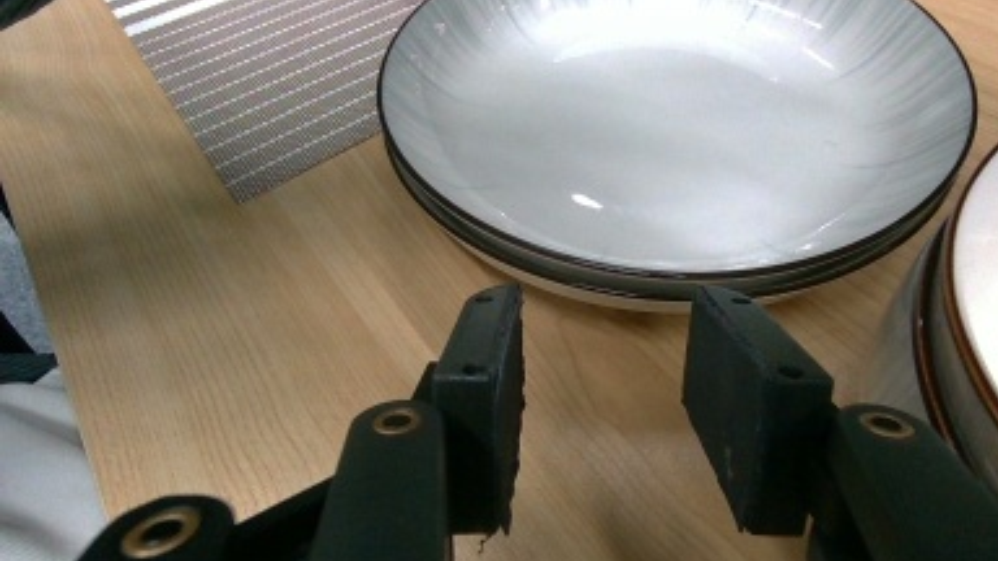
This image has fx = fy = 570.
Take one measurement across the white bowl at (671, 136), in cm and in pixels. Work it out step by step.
Real span: about 15.6 cm
Edge pixels: (388, 138), (970, 138)
Span in the image = 970 - 388 = 582 px
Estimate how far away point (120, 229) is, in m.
0.200
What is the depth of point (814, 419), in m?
0.072
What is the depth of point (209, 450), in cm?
15.1
